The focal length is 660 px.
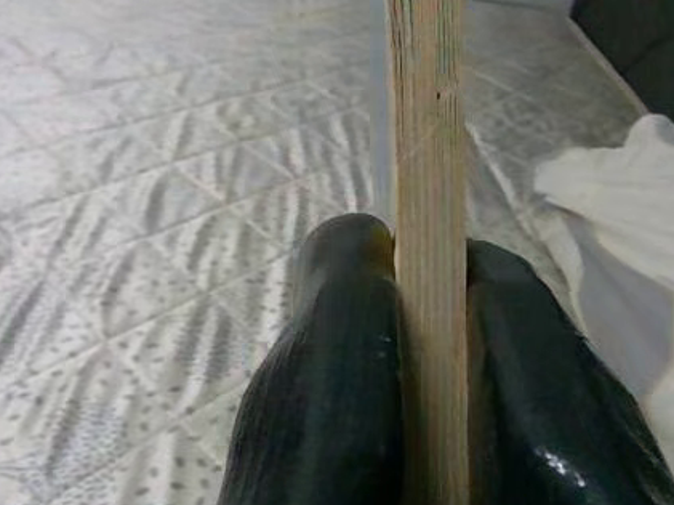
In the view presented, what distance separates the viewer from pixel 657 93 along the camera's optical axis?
993mm

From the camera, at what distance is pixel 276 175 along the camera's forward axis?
742 mm

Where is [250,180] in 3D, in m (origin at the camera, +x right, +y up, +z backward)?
(-0.096, 0.081, -0.727)

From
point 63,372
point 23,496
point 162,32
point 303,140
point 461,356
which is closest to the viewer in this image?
point 461,356

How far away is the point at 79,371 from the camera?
0.508m

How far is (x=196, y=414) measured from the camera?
0.493 meters

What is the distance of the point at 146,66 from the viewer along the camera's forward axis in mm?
895

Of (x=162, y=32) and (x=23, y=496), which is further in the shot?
(x=162, y=32)

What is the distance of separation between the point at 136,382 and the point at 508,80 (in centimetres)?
77.9

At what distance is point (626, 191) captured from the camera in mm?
597

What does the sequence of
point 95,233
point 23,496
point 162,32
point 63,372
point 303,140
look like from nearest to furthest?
point 23,496 → point 63,372 → point 95,233 → point 303,140 → point 162,32

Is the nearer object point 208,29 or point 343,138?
point 343,138

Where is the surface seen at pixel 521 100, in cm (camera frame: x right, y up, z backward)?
(28.8, 23.8, -98.6)

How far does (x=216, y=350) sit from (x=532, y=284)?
486 millimetres

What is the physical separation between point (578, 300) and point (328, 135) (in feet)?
1.244

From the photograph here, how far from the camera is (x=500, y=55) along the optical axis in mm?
1110

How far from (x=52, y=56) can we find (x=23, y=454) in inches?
24.09

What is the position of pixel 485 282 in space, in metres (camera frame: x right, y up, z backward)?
(0.017, -0.004, -0.075)

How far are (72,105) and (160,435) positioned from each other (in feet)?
1.589

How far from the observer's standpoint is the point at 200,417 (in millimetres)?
491

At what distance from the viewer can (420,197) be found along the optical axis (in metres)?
0.075

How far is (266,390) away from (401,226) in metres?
0.023

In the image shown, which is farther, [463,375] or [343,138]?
[343,138]
